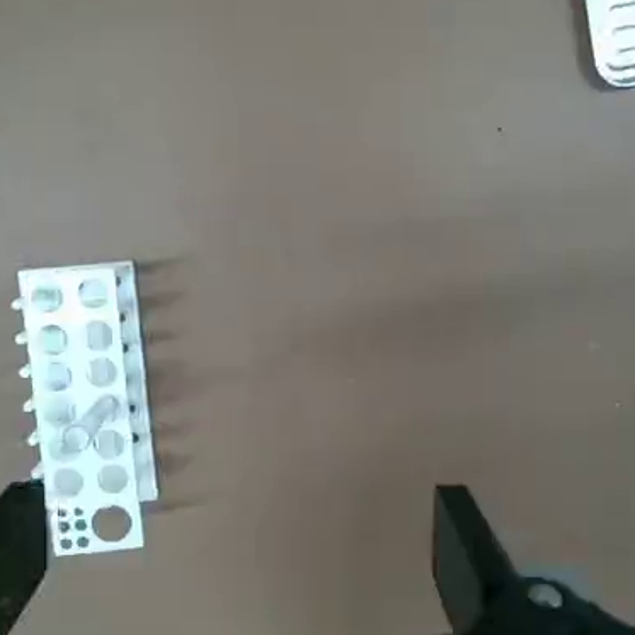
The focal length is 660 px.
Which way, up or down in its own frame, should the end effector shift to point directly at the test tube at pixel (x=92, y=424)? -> down
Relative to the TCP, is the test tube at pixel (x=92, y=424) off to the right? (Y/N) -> N
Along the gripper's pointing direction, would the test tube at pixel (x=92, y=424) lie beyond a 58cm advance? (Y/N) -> N
